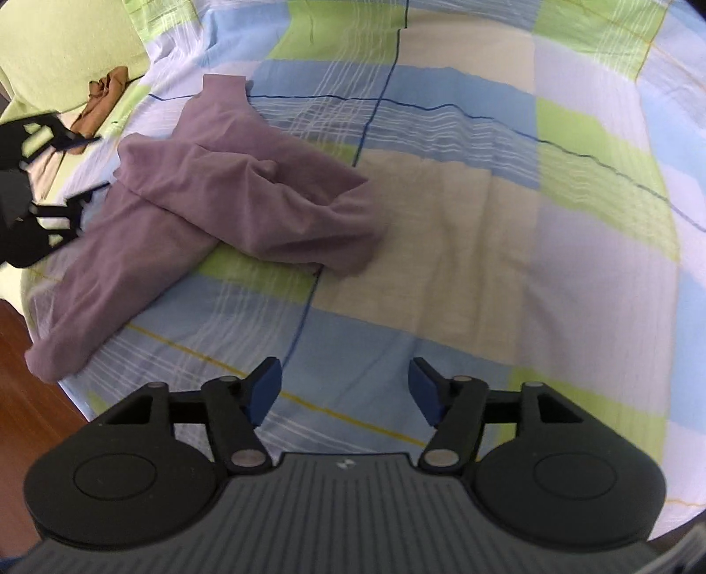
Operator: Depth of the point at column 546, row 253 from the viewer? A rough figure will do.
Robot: about 21 centimeters
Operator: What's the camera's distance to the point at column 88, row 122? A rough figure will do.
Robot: about 43 centimeters
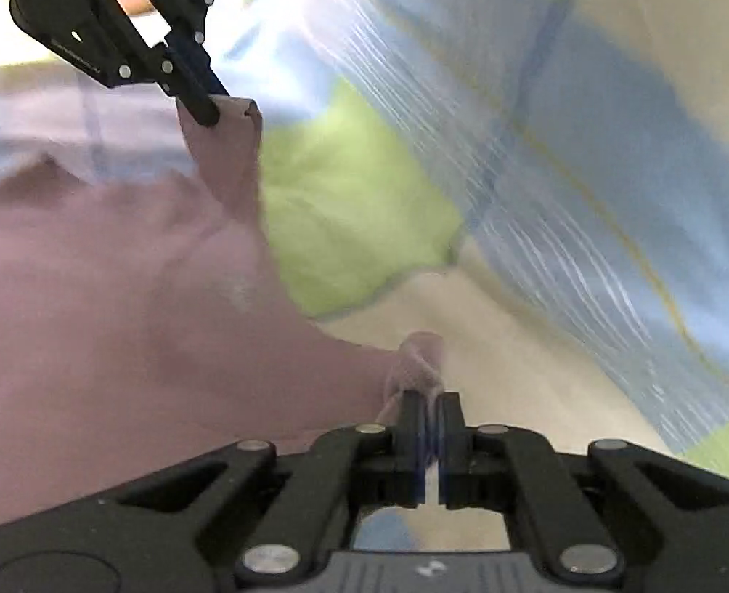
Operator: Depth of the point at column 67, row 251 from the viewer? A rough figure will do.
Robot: about 30 centimeters
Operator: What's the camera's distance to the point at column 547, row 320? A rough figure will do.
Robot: about 29 centimeters
